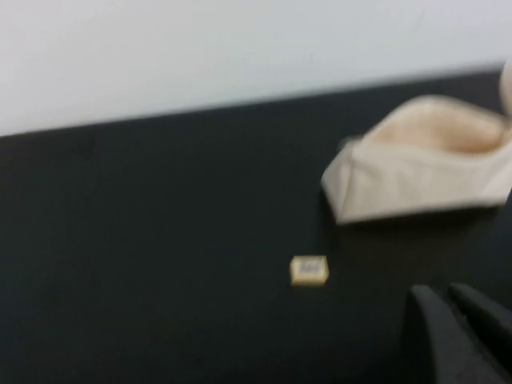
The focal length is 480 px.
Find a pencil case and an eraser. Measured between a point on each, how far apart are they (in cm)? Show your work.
Pencil case: pixel (420, 172), depth ≈ 45.5 cm
Eraser: pixel (308, 270), depth ≈ 46.2 cm
Difference across the image ≈ 13.9 cm
Depth difference = 46.2 − 45.5 = 0.7 cm
Total distance = √(difference across the image² + depth difference²) = √(13.9² + 0.7²) = 13.9 cm
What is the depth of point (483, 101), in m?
0.670
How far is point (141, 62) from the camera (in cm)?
56.5
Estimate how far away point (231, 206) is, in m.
0.506
